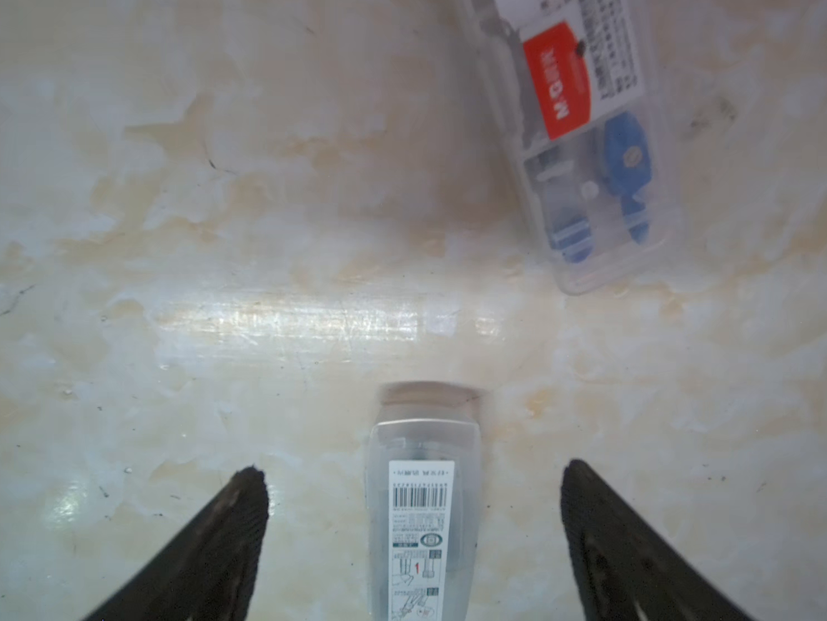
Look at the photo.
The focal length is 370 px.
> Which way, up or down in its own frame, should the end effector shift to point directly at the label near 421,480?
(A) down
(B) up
A
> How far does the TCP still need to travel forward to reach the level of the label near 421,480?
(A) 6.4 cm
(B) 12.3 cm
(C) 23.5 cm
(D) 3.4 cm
D
